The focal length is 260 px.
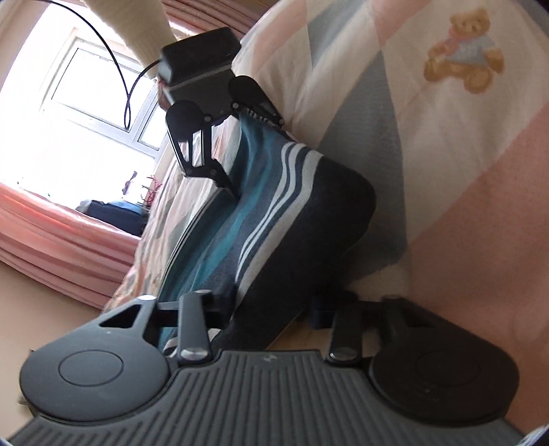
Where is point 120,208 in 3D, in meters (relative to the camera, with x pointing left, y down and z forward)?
(1.304, -0.080, 1.955)

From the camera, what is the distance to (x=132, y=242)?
65.13 inches

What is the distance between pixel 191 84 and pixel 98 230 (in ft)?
5.71

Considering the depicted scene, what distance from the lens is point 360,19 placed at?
0.574 ft

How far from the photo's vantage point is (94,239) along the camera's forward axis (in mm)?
1520

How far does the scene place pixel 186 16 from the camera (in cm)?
134.2

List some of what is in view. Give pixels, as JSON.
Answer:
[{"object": "pink-and-grey bedsheet", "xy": [463, 206]}]

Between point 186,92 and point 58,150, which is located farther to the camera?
point 58,150

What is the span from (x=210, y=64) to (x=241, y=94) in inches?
2.56

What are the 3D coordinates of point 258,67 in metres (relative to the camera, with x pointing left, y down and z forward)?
(0.019, -0.235, 0.349)

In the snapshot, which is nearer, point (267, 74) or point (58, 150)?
point (267, 74)

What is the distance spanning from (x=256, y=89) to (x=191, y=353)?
0.914 ft

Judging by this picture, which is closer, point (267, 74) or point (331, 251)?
point (331, 251)

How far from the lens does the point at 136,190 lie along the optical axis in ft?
6.90

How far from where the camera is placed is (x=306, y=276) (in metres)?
0.11

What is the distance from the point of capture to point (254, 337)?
0.361ft

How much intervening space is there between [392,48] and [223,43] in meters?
0.16

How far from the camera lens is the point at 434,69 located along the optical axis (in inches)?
3.90
